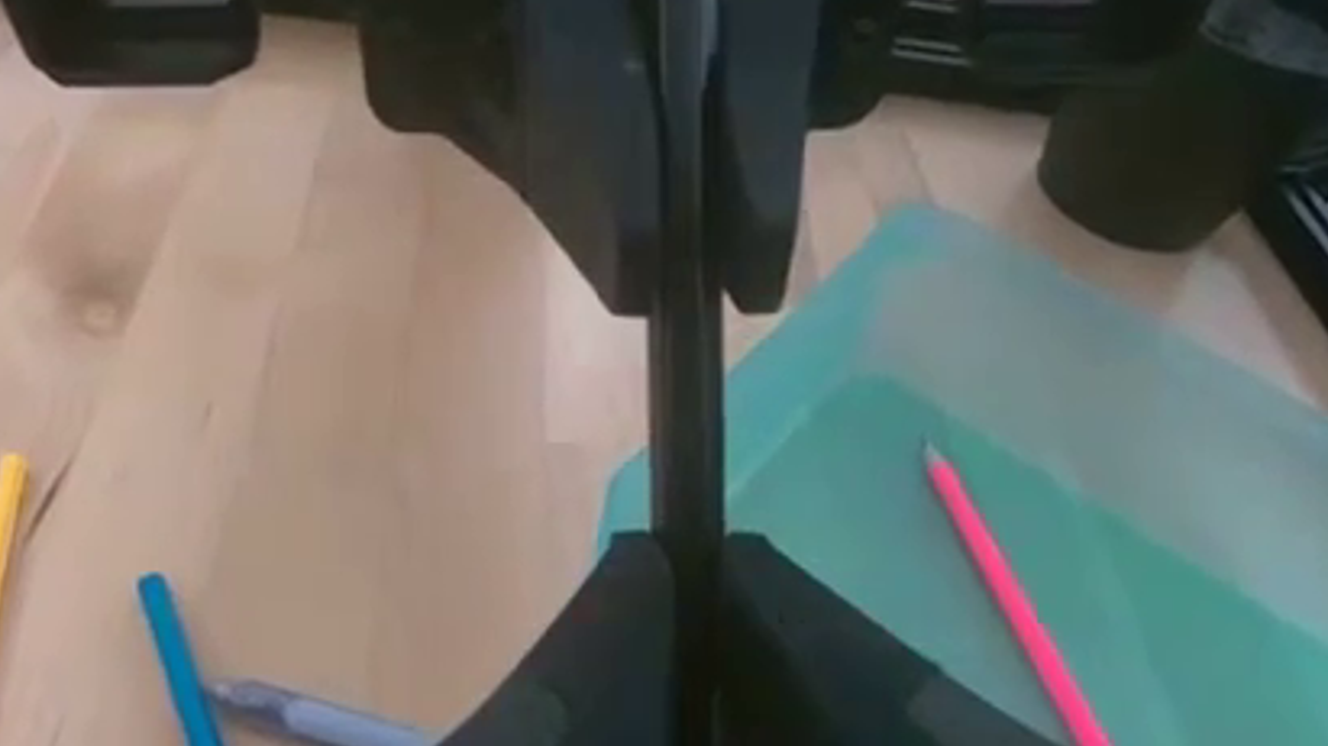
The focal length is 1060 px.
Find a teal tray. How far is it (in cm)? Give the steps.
Pixel: (1323, 624)
Endpoints: (1099, 715), (1275, 388)
Span in pixels = √((1275 - 1099)² + (715 - 388)²) = 371 px
Real span ≈ 11.3 cm
Distance from the camera = focal length × real span / span in pixels = 1060 × 11.3 / 371 = 32.3 cm
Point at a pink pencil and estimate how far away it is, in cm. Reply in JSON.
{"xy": [970, 528], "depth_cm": 34.3}
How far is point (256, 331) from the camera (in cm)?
36.0
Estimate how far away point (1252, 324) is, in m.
0.45
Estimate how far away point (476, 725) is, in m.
0.07
